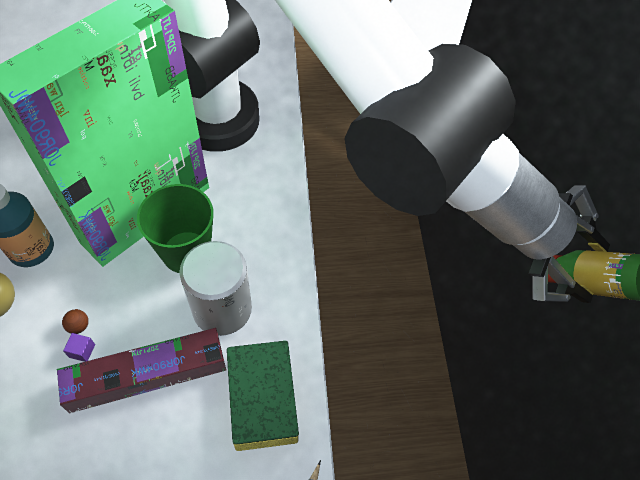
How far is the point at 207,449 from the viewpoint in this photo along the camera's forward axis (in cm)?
69.1

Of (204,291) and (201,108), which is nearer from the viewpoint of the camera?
(204,291)

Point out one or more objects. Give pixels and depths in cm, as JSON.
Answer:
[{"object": "box", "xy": [107, 118], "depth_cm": 64.0}, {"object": "can", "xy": [217, 286], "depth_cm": 67.3}]

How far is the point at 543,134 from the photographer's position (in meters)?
0.93

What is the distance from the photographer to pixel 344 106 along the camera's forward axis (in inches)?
76.67

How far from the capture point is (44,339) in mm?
750

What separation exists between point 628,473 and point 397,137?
1.843ft

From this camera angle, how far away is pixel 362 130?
0.46 m

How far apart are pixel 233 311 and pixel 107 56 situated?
0.991ft

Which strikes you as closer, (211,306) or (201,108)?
(211,306)

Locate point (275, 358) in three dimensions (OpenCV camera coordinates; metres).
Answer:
(-0.051, 0.136, 0.709)

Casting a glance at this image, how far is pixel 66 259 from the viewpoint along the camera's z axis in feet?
2.65

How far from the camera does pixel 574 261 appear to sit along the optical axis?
24.78 inches

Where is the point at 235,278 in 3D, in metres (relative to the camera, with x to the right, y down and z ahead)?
(-0.093, 0.042, 0.679)

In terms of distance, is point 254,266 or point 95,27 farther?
point 254,266

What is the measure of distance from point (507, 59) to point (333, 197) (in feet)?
2.60

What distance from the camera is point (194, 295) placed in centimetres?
67.1

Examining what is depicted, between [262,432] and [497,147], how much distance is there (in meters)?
0.39
